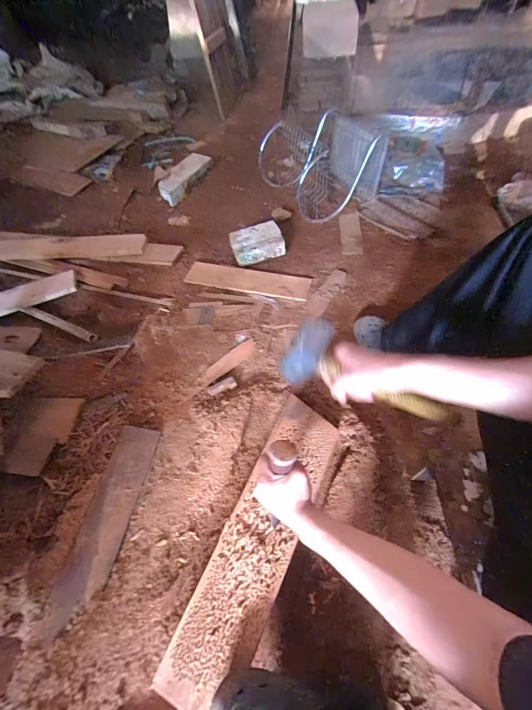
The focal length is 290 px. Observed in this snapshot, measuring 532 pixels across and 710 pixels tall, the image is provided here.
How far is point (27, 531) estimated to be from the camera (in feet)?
1.865

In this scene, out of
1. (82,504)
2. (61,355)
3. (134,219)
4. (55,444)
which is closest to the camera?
(82,504)

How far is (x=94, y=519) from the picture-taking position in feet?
1.863

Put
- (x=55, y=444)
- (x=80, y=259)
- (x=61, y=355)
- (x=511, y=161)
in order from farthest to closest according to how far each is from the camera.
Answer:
(x=511, y=161), (x=80, y=259), (x=61, y=355), (x=55, y=444)

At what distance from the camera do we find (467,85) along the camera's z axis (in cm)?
135.6

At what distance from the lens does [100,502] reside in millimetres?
582

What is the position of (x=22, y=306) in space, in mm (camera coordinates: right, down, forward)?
(-765, -151, 922)

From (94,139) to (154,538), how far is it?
197.0 cm

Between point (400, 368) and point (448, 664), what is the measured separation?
27.1 cm

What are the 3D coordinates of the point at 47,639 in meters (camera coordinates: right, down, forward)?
(-0.345, 0.448, 0.464)

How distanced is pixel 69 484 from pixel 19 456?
5.89 inches

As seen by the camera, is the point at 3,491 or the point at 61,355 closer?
the point at 3,491

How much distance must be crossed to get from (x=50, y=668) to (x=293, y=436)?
1.668 feet

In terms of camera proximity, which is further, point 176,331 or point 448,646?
point 176,331

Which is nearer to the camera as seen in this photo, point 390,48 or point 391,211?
point 391,211

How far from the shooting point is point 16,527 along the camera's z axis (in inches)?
22.62

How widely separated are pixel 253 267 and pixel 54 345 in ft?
2.091

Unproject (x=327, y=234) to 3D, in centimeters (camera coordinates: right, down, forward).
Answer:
(22.3, -43.4, 106.3)

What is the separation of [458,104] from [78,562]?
214.7 cm

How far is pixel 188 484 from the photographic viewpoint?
59.8 centimetres

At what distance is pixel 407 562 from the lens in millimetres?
316

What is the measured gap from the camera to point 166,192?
1.323 metres

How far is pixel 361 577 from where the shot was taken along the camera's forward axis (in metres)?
0.320
